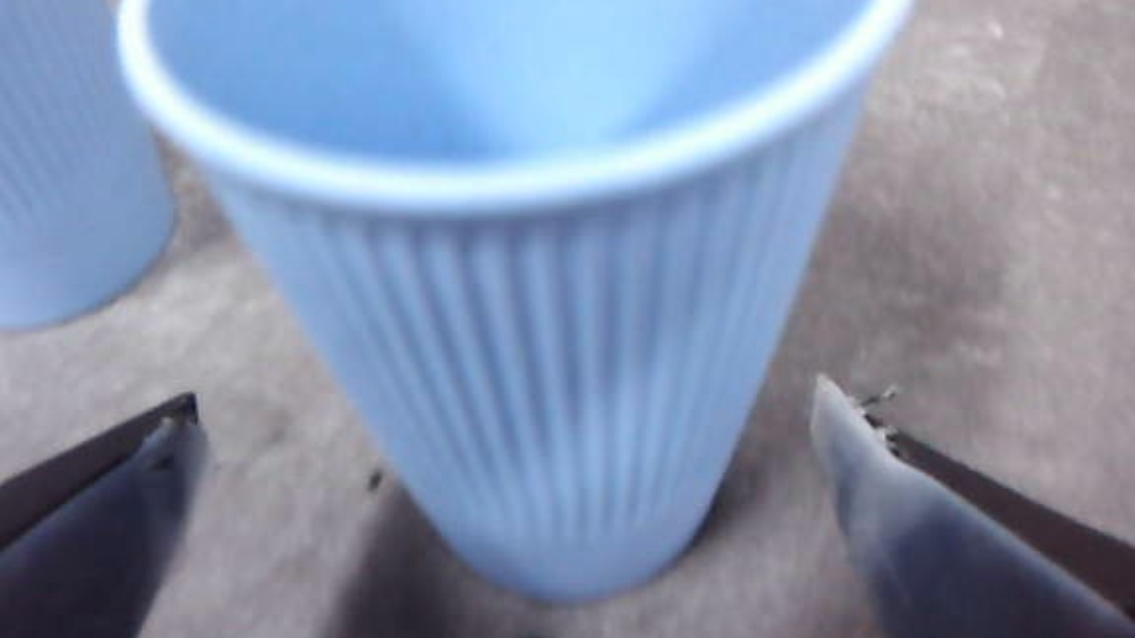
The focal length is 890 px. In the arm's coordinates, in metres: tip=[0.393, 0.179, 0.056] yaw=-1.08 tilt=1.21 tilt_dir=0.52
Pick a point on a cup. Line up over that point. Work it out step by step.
Cup: pixel (554, 223)
Where the gripper would land: (530, 548)
Gap right in the picture ≈ 0.006 m
Gap up in the picture ≈ -0.026 m, after correcting for the viewing angle (in raw pixels, the point is above the landing spot)
Picture right, in the arm's axes = (cos(yaw), sin(yaw)) = (cos(-1.08), sin(-1.08)) = (0.471, -0.882)
Picture up, in the arm's axes = (-sin(yaw), cos(yaw)) = (0.882, 0.471)
Move = gap right × picture right + gap up × picture up = 0.006 × (0.471, -0.882) + (-0.026) × (0.882, 0.471) = (-0.020, -0.018) m
Target = tip + move = (0.393, 0.179) + (-0.020, -0.018) = (0.373, 0.161) m
Length of the move = √((-0.020)² + (-0.018)²) = 0.027 m
Lined up to begin with (within 0.02 m)? 0.027 ≥ 0.02, so no
